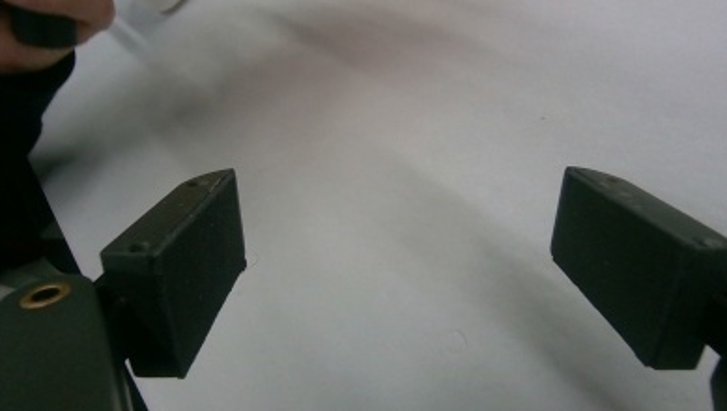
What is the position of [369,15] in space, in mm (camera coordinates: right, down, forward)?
(3, -106, 226)

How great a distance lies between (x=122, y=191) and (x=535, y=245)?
9.00 inches

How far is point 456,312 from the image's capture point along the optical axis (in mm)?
134

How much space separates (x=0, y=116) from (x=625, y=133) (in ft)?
1.049

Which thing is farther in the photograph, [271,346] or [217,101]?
[217,101]

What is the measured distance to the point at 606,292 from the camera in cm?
8.0

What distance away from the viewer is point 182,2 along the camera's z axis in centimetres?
33.5

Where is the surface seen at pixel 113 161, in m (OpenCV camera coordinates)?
(-0.161, -0.028, 0.262)

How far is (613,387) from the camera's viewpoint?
109 millimetres

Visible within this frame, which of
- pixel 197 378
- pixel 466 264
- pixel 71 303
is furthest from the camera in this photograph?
pixel 197 378

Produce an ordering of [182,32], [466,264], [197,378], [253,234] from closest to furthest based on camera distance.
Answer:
[466,264]
[197,378]
[253,234]
[182,32]

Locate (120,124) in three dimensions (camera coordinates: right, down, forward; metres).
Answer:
(-0.168, -0.056, 0.281)

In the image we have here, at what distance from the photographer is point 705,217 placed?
0.118m

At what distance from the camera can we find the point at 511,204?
0.144 meters

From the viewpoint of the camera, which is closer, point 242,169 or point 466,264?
point 466,264

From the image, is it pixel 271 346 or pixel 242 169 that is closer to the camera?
pixel 271 346

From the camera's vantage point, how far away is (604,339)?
11.5 cm

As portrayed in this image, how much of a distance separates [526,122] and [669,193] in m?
0.054

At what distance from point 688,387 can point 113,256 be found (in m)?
0.134

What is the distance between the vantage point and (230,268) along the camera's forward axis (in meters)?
0.092

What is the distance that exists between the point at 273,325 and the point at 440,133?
0.103 m

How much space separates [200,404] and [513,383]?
0.115m

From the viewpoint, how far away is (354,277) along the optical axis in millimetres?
155
